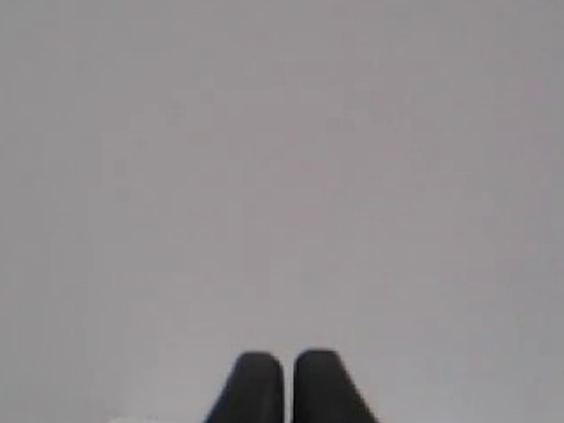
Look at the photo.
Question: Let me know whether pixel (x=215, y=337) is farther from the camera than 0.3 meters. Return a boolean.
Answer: True

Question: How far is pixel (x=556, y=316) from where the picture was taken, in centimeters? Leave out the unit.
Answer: 57.3

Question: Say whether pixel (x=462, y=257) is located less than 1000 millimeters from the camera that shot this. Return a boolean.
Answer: True

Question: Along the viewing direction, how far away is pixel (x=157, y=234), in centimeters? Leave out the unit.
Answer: 65.6

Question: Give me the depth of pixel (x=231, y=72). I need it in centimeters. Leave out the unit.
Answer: 61.9

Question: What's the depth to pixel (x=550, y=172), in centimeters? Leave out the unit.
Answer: 55.9

